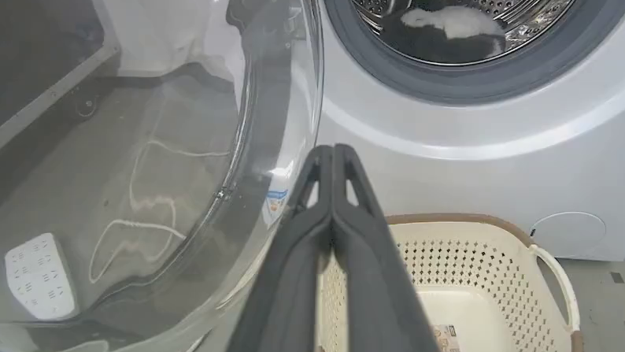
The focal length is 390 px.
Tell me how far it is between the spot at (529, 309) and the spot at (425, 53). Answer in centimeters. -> approx. 38.9 centimeters
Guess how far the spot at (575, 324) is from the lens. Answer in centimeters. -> approx. 42.4 centimeters
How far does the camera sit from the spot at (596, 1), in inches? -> approx. 15.2 inches
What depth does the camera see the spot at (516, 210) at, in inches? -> approx. 22.6 inches
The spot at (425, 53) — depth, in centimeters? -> approx. 56.4 centimeters
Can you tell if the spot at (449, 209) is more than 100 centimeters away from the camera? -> no
